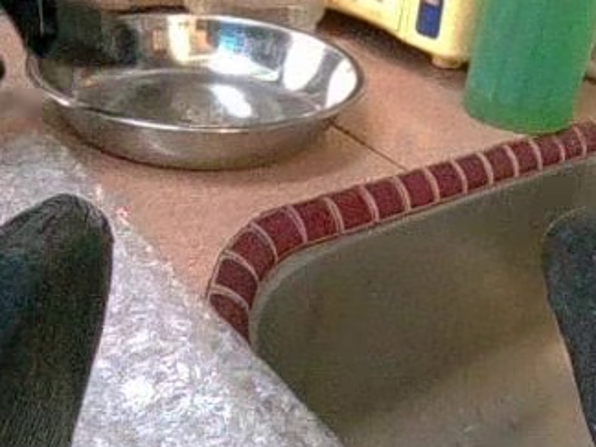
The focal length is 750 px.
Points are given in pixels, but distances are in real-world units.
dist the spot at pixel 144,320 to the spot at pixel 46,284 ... 13.2 centimeters
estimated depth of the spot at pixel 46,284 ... 7.7 centimeters
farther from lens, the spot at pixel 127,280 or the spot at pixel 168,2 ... the spot at pixel 168,2
